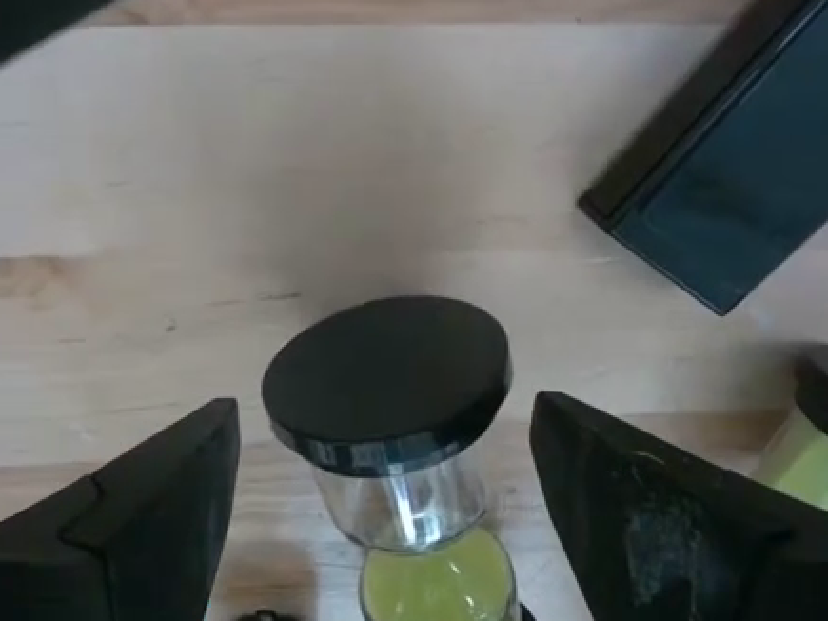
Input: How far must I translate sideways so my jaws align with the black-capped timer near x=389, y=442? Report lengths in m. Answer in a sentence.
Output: The side-to-side move that centers the gripper on the black-capped timer near x=389, y=442 is 0.002 m to the left.
